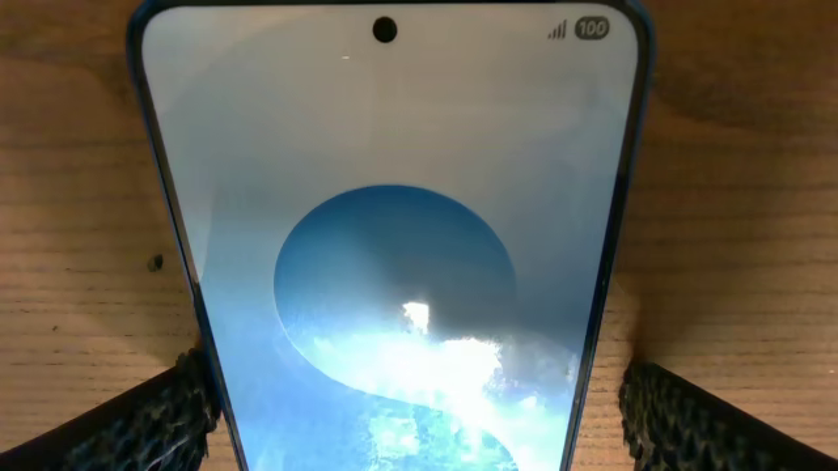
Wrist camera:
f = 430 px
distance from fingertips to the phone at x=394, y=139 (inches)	2.2
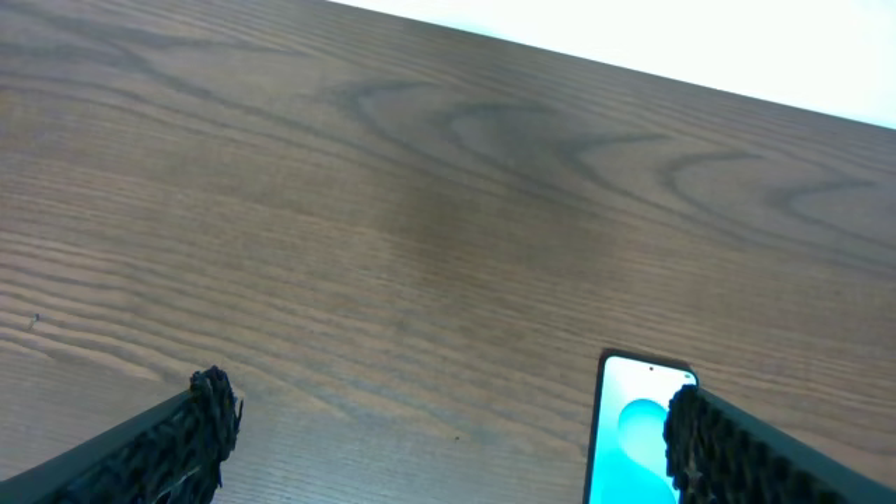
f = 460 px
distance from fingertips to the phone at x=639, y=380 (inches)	11.4
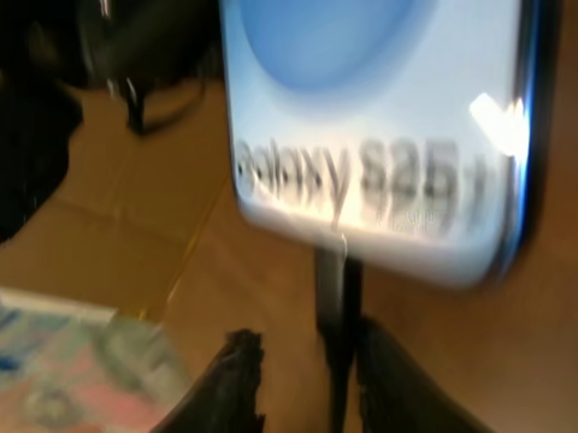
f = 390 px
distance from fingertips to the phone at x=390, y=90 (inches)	2.6
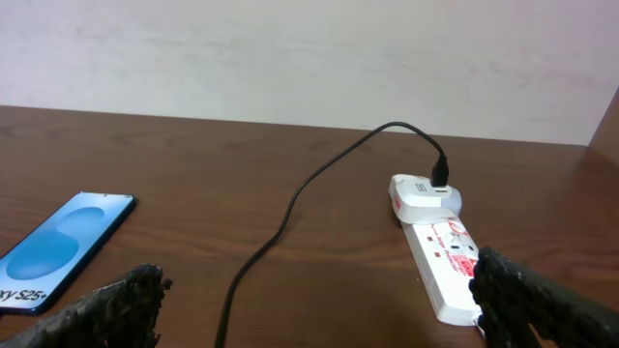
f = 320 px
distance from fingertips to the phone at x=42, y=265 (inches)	12.2
